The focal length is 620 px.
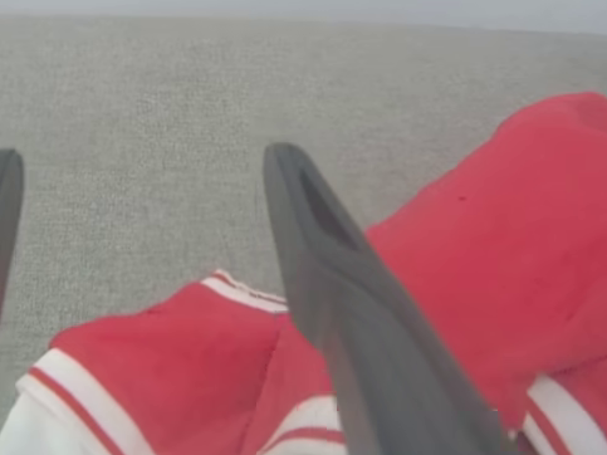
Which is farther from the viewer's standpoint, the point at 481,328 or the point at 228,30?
the point at 228,30

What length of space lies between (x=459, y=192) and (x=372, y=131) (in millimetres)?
110

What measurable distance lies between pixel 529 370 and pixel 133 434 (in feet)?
0.392

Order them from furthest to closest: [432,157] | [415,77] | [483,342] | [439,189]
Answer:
[415,77] → [432,157] → [439,189] → [483,342]

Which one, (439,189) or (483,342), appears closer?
(483,342)

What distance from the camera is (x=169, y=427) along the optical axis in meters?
0.205

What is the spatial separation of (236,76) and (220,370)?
0.218 m

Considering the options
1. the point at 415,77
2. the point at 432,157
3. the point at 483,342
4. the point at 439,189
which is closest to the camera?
the point at 483,342

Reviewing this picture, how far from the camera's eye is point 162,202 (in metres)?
0.287

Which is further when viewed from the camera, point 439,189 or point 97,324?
point 439,189

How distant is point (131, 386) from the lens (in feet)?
0.666

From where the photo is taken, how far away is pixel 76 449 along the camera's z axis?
0.188 m

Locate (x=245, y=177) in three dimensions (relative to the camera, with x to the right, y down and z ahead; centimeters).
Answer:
(-2.9, -2.5, 31.1)

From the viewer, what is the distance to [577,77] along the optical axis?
0.453 meters

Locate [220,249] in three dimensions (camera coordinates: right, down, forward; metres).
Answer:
(-0.037, 0.010, 0.276)

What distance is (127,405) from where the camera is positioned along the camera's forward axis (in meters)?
0.200

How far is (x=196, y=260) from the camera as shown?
269 millimetres

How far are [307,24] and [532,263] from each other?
28.8cm

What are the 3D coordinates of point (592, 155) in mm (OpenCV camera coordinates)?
(111, -30, 263)

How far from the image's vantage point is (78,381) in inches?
7.77

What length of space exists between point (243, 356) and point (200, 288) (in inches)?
1.46

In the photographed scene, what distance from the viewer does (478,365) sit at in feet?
0.654
